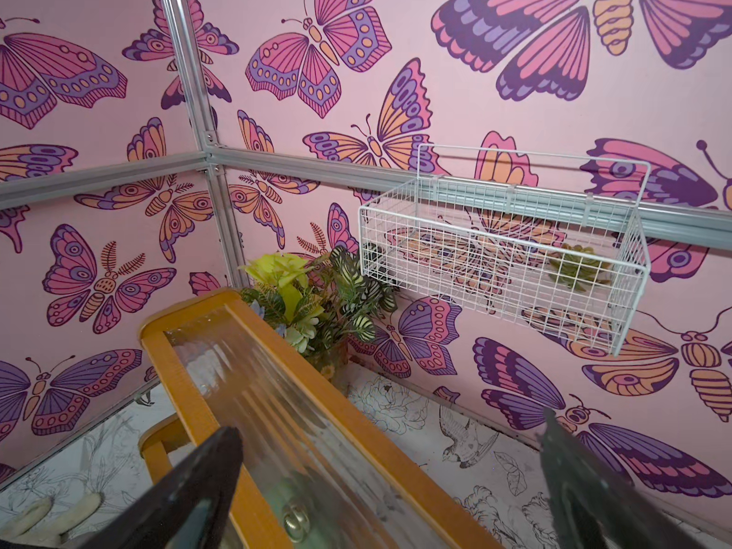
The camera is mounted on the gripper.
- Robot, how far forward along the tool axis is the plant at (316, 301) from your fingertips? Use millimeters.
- Approximately 372 mm.
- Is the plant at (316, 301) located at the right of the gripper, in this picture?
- No.
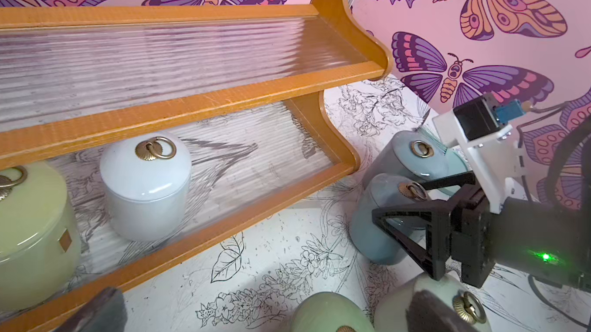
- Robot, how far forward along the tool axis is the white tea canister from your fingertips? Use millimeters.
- Approximately 133 mm.
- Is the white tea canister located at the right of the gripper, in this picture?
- No.
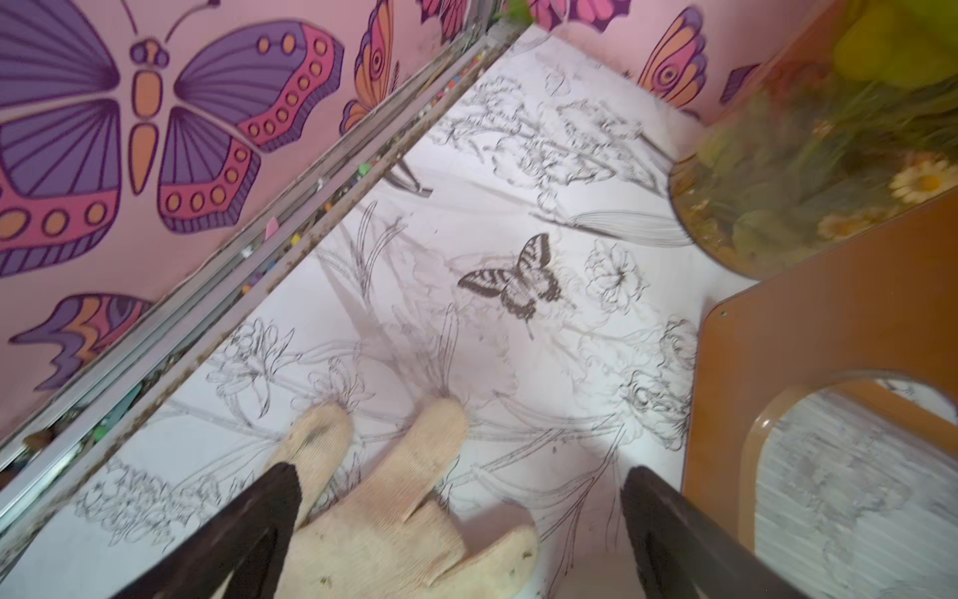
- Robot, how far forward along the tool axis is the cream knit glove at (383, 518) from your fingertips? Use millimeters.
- Approximately 43 mm.
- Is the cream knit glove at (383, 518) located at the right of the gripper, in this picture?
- No.
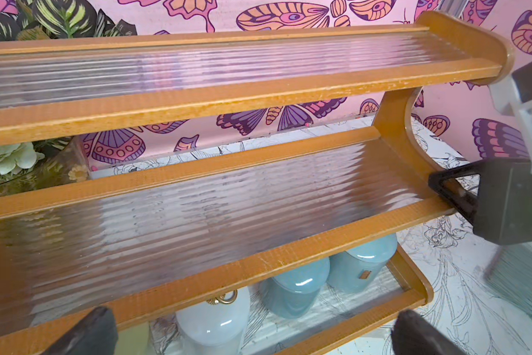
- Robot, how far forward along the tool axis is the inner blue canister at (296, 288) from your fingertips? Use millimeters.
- Approximately 156 mm.
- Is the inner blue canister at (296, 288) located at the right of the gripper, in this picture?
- Yes.
